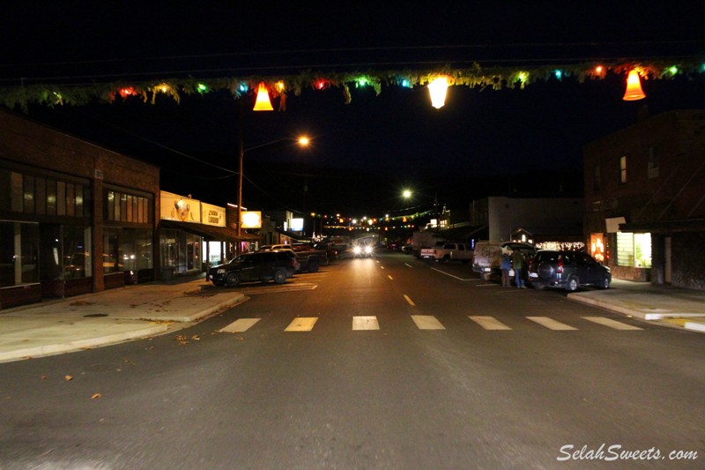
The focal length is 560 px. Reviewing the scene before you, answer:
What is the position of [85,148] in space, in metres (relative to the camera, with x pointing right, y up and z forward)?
(-10.43, 3.37, 21.83)

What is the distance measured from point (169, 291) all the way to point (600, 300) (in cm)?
1657

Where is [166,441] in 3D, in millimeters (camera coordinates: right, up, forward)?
(-1891, -2092, 5676)

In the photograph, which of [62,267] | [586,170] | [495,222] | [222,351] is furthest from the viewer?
[495,222]

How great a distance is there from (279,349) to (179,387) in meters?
2.94

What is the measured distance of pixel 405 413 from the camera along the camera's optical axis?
6.46 meters

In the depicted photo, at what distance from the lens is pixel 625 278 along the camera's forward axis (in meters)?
27.1

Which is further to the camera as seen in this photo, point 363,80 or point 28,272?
point 28,272

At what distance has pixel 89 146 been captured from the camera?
22141mm

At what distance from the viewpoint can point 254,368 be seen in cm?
898

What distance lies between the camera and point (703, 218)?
19172mm

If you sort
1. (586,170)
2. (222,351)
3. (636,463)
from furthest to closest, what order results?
(586,170) > (222,351) > (636,463)

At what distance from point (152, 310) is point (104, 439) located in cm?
1132

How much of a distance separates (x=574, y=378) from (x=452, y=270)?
30994 millimetres

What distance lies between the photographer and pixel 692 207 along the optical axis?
21.9 metres

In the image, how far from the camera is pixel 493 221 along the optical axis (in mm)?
57375

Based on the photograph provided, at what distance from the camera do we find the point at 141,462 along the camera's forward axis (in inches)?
202

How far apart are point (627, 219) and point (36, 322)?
24955 mm

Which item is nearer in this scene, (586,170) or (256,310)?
(256,310)

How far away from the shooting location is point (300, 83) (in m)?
13.4

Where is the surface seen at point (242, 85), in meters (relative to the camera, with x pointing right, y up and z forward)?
(-2.61, 3.56, 13.30)

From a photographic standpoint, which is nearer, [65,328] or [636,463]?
[636,463]

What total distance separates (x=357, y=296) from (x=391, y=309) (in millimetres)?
4049
